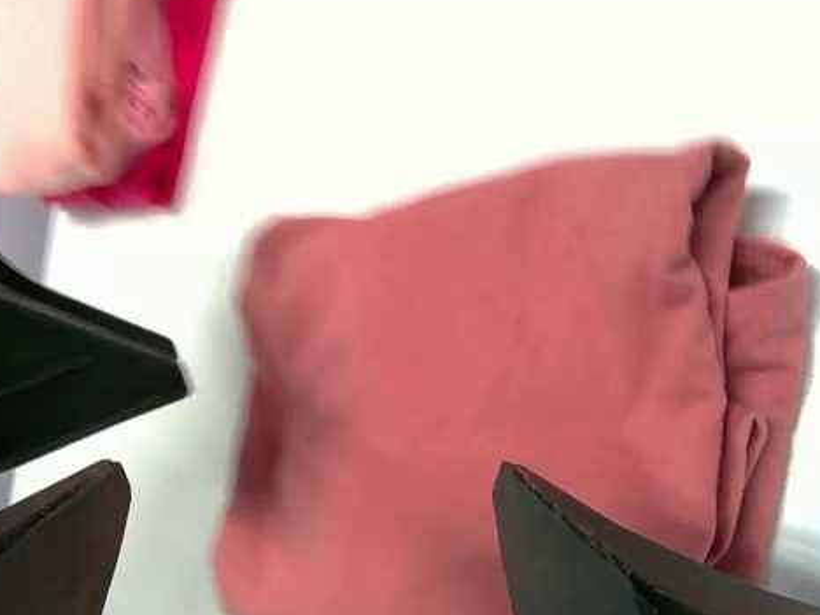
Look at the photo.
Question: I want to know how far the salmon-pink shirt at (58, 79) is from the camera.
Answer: around 437 mm

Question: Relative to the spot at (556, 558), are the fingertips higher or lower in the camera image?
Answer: higher

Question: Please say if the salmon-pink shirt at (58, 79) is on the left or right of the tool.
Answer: left

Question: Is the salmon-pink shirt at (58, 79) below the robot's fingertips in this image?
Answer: no

